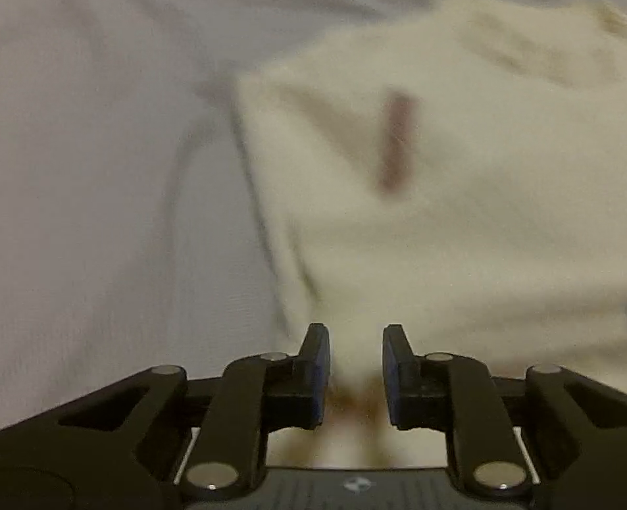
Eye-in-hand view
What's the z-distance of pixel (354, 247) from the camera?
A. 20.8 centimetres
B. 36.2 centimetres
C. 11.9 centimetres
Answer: A
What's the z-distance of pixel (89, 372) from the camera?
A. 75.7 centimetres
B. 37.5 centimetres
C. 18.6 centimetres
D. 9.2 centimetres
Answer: C
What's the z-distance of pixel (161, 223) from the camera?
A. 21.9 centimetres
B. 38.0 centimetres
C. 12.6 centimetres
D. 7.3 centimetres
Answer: A
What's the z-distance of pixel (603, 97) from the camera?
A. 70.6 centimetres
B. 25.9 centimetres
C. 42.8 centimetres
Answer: B
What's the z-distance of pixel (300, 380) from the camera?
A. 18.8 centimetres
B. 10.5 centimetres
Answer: B
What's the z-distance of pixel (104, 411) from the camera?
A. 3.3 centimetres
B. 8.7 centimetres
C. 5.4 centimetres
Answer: B
